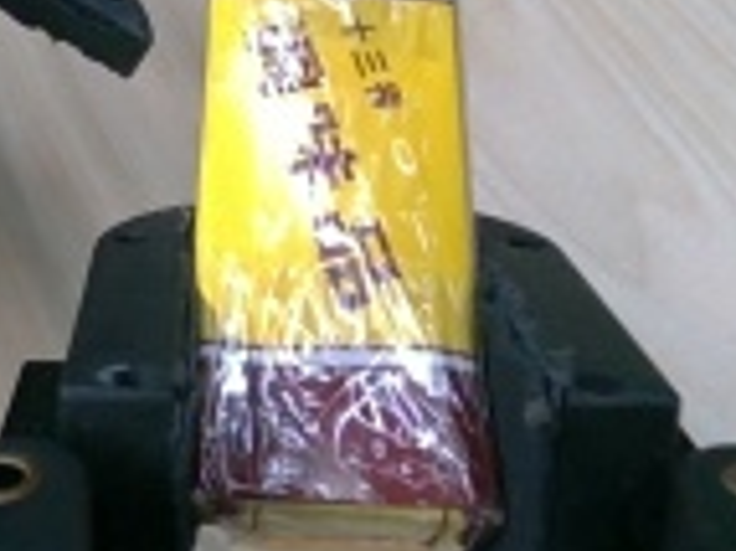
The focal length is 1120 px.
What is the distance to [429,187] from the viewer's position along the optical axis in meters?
0.090

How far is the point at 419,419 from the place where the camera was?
83 millimetres

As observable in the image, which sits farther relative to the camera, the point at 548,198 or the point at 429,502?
the point at 548,198

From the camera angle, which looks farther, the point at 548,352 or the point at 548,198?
the point at 548,198

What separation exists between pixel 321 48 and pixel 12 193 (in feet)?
0.735

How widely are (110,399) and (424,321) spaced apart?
26mm

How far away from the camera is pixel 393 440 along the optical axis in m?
0.082

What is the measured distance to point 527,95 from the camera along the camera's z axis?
0.966 feet

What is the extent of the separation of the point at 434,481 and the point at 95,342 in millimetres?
26

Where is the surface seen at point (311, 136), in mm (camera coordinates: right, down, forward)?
(-5, -11, 91)

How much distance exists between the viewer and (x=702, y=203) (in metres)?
0.276

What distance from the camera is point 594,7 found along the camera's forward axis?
30.6cm

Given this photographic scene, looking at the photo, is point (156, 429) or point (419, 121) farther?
point (419, 121)

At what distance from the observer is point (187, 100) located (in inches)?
12.04

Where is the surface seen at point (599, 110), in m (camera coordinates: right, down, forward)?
(0.057, -0.042, 0.290)

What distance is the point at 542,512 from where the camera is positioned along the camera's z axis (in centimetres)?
7.7

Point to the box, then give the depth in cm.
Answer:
(337, 239), 8.7 cm
